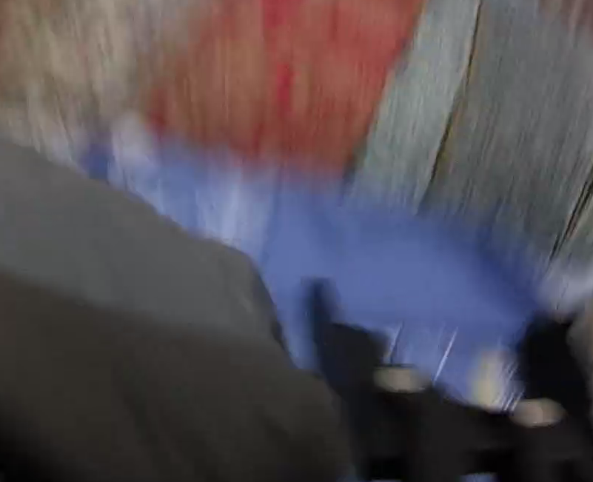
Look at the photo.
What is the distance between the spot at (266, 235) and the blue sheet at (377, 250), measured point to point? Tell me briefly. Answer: The distance of the spot at (266, 235) from the blue sheet at (377, 250) is about 130 mm.
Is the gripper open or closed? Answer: Apparently open
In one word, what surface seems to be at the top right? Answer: Planks
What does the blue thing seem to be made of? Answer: It looks like fabric or a thin sheet, though the blur makes it hard to be sure.
